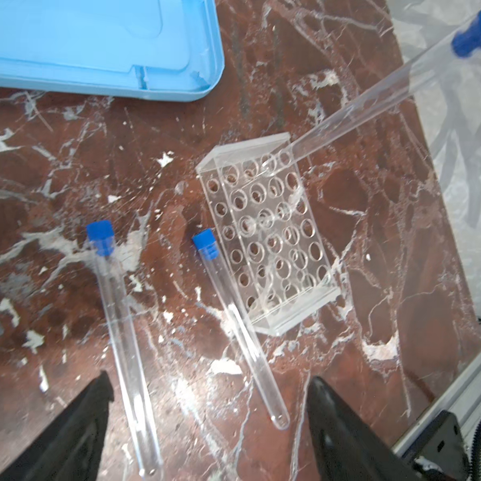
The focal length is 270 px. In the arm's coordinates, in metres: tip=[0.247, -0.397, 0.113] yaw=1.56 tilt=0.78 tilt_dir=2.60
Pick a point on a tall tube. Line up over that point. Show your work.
Tall tube: at (365, 104)
Spot straight below the gripper: (136, 347)
Error right in the picture ~ 0.103 m
Error up in the picture ~ 0.134 m
Picture right, in the arm's axes = (cos(yaw), sin(yaw)) = (cos(1.56), sin(1.56)) = (0.011, 1.000)
Picture up, in the arm's axes = (-sin(yaw), cos(yaw)) = (-1.000, 0.011)
Move = error right * picture right + error up * picture up = 0.103 * (0.011, 1.000) + 0.134 * (-1.000, 0.011) = (-0.133, 0.104) m
Target = tip + move = (0.247, -0.397) + (-0.133, 0.104) = (0.114, -0.293) m
Distance to move = sqrt((-0.133)**2 + 0.104**2) = 0.169 m
Lined up before moving (within 0.02 m)? 0.169 >= 0.02, so no
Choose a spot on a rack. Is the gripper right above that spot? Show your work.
Rack: at (269, 237)
Spot straight below the gripper: (136, 347)
Error right in the picture ~ 0.111 m
Error up in the picture ~ 0.078 m
Picture right, in the arm's axes = (cos(yaw), sin(yaw)) = (cos(1.56), sin(1.56)) = (0.011, 1.000)
Picture up, in the arm's axes = (-sin(yaw), cos(yaw)) = (-1.000, 0.011)
Move = error right * picture right + error up * picture up = 0.111 * (0.011, 1.000) + 0.078 * (-1.000, 0.011) = (-0.077, 0.112) m
Target = tip + move = (0.247, -0.397) + (-0.077, 0.112) = (0.170, -0.285) m
Distance to move = sqrt((-0.077)**2 + 0.112**2) = 0.136 m
Lined up (within 0.02 m)? 0.136 >= 0.02, so no
